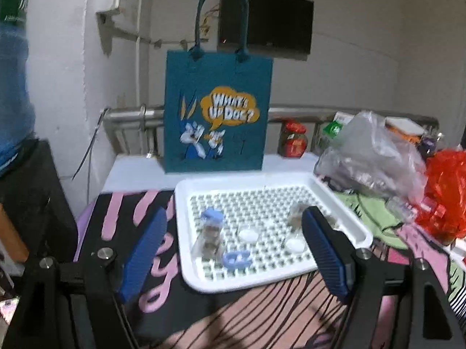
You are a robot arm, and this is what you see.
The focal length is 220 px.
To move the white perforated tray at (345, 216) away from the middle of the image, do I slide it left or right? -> Right
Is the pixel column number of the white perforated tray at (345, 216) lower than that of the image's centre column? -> No
